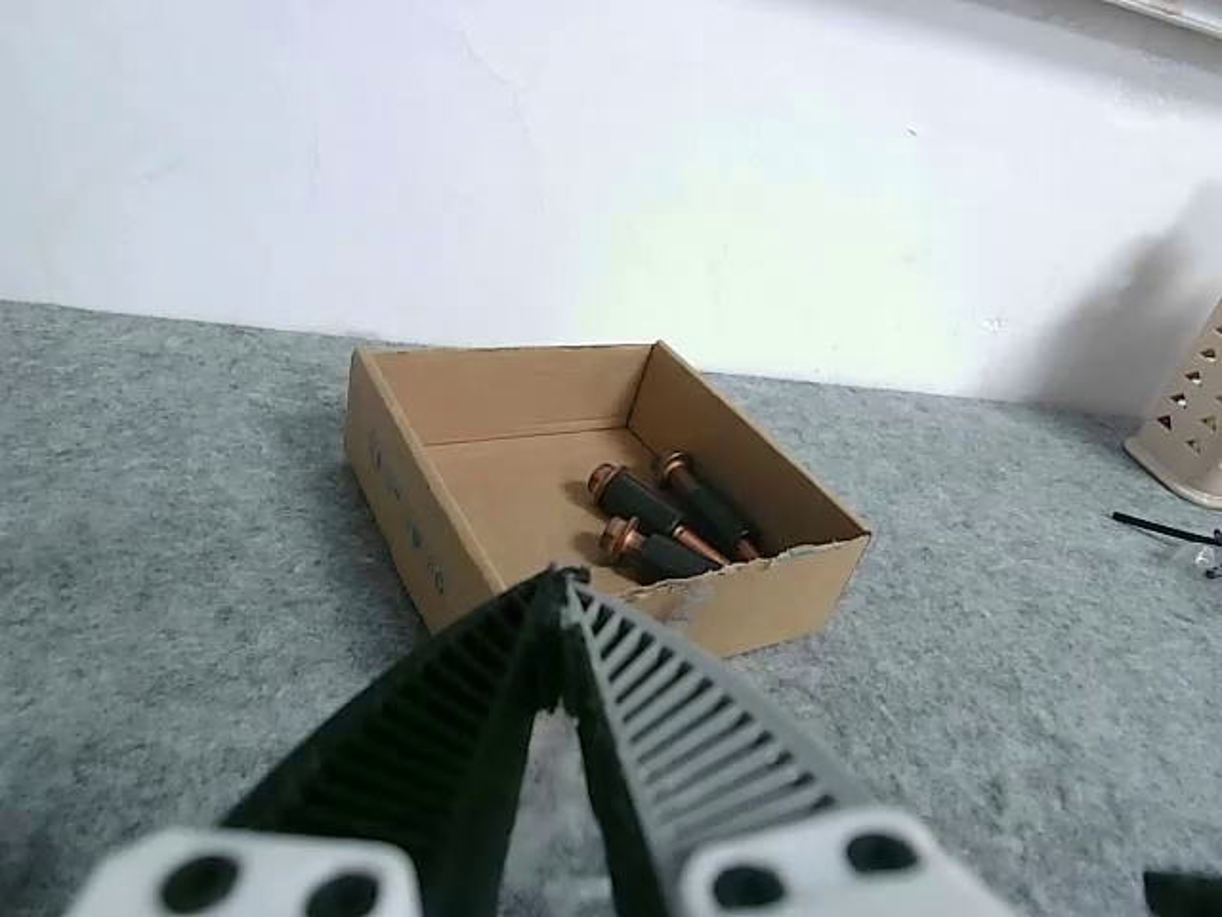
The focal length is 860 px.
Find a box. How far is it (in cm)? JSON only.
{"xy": [478, 447], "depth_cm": 38.7}
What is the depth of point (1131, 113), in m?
0.49
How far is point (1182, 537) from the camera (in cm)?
47.9
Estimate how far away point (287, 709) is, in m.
0.25
